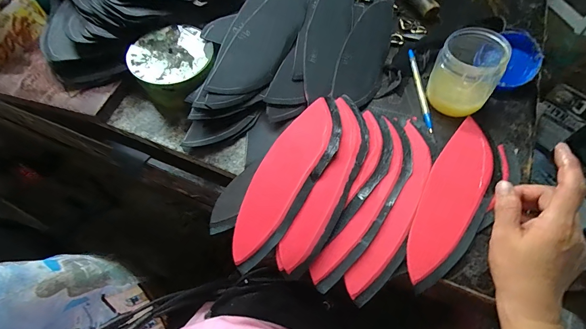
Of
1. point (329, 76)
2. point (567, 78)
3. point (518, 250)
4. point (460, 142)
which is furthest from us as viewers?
point (567, 78)

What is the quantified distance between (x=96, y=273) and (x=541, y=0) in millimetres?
810

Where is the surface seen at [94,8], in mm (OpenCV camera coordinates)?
(-258, -203, 408)

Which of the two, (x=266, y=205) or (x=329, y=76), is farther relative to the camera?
(x=329, y=76)

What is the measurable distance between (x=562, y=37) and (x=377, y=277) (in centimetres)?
185.4

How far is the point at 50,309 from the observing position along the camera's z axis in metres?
0.41

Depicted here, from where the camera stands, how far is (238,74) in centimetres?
38.6

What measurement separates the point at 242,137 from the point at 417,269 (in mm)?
245

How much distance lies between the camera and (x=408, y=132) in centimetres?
39.1

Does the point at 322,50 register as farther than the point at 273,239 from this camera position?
Yes

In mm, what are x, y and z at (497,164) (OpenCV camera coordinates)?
(238, 0, 364)

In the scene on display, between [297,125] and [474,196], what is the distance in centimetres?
21.3

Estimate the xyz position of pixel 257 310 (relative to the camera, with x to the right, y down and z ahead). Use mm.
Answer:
(-45, 185, 398)

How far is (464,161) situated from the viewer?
364mm

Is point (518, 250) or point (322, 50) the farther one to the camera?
point (322, 50)

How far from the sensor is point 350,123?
374 millimetres

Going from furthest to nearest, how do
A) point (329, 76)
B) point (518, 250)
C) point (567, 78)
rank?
point (567, 78) → point (329, 76) → point (518, 250)

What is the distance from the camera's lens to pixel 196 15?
1.473 ft

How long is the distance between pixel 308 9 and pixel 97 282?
50.3 cm

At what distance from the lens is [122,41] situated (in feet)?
1.30

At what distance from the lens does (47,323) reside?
16.12 inches

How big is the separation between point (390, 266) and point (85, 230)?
3.715ft

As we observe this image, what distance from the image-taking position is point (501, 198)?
299 millimetres
